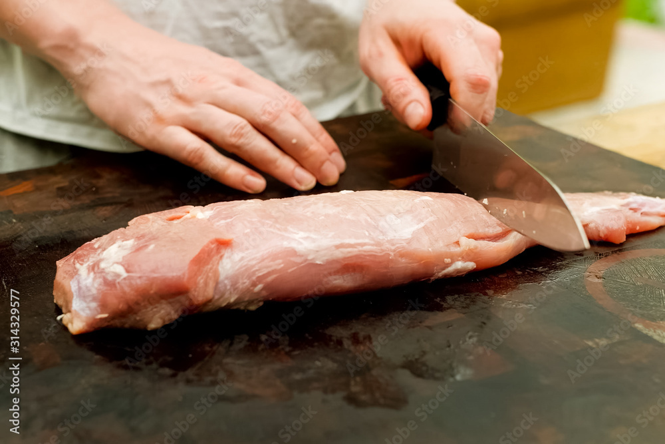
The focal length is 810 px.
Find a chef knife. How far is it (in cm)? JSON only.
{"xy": [497, 173], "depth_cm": 60.6}
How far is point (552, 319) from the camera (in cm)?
53.9
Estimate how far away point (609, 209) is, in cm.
61.7
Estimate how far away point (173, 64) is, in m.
0.701
